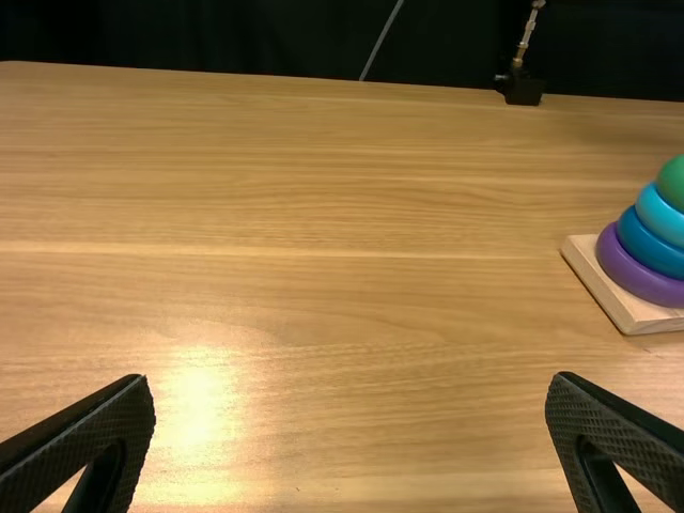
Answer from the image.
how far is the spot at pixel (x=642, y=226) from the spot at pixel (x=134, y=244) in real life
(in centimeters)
34.9 cm.

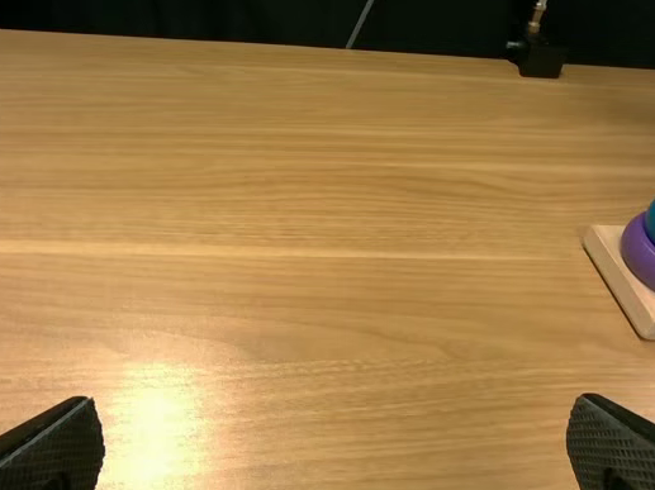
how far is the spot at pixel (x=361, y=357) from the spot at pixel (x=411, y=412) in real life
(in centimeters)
3.8 cm.

